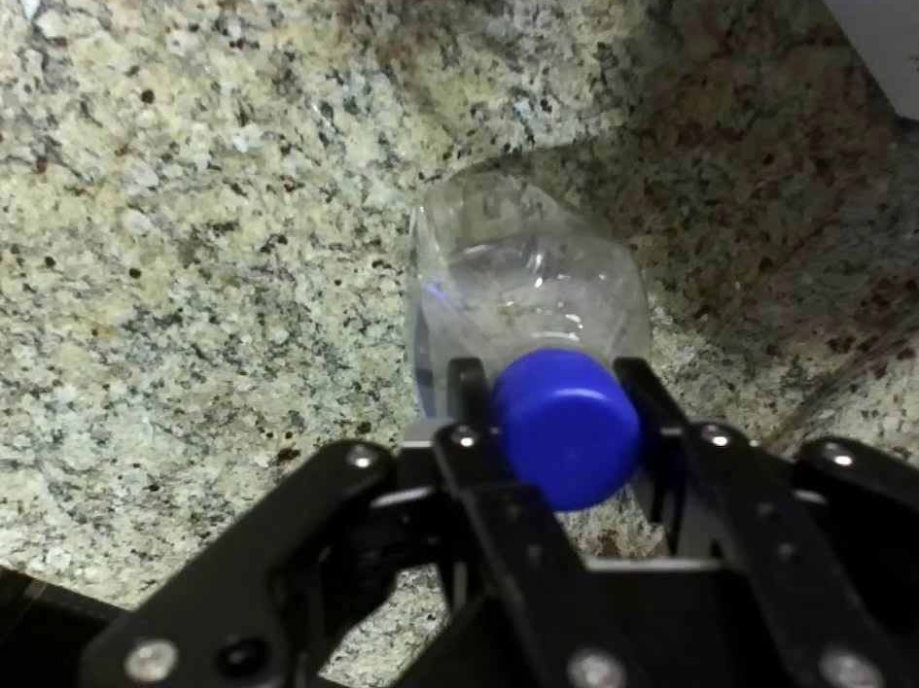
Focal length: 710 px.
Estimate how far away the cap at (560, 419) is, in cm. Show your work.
Actual span ≈ 3.4 cm
Edges: (515, 359), (615, 492)
Span in pixels = √((615 − 515)² + (492 − 359)²) = 166 px
Depth = focal length × actual span ÷ span in pixels = 710 × 3.4 ÷ 166 = 14.5 cm
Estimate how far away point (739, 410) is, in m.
0.362
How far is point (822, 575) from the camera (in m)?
0.084
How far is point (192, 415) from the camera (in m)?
0.347
